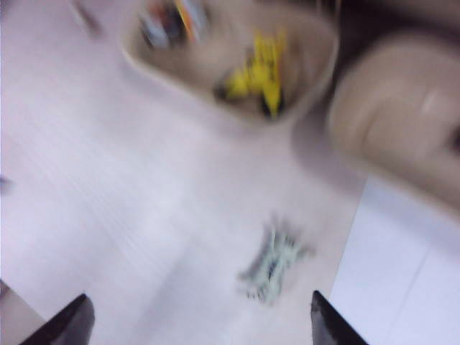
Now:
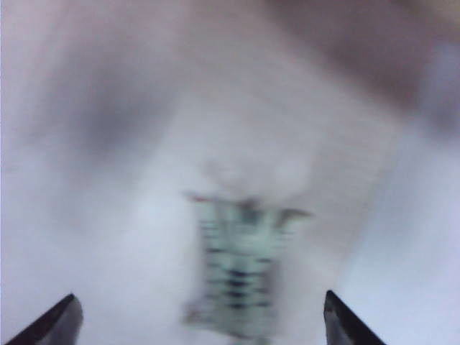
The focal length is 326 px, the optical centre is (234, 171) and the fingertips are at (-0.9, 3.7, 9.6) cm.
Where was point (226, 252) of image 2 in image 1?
[272, 255]
